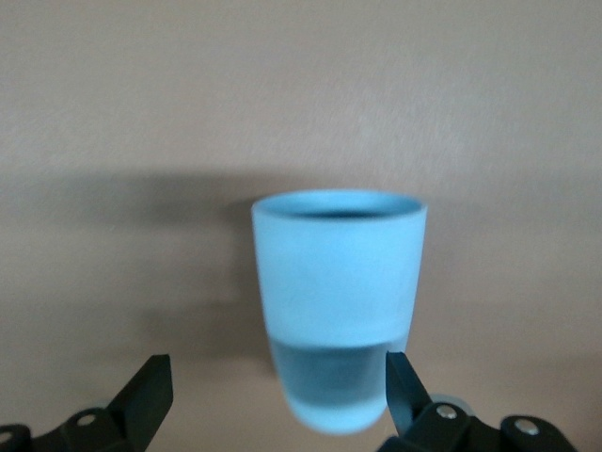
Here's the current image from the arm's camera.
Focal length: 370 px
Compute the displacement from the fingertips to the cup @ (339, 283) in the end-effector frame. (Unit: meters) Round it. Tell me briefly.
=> Go 0.02 m right, 0.04 m up and 0.03 m back.
